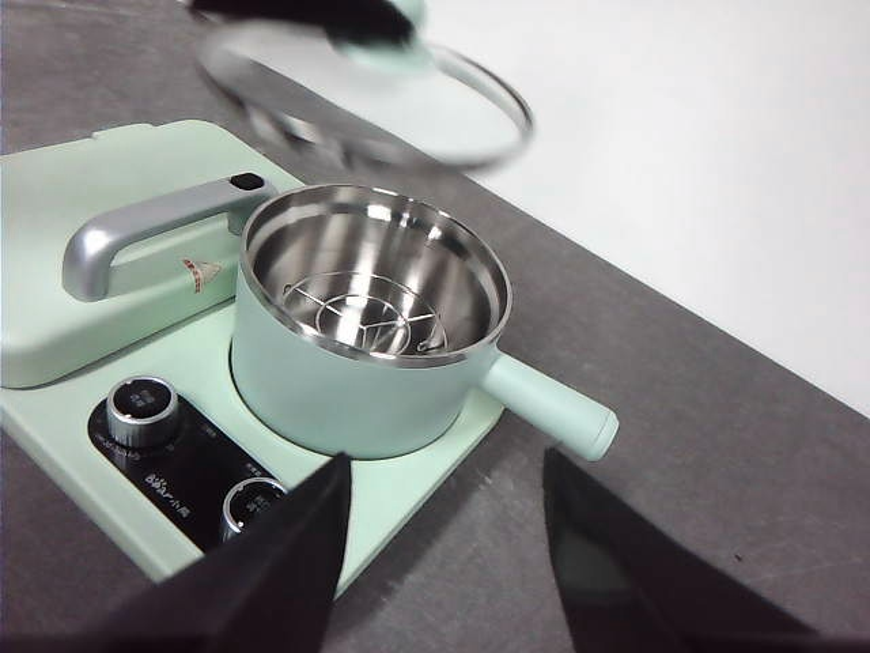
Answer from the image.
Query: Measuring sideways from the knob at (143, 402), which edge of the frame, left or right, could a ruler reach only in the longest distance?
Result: right
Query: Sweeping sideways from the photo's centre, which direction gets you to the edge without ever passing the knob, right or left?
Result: right
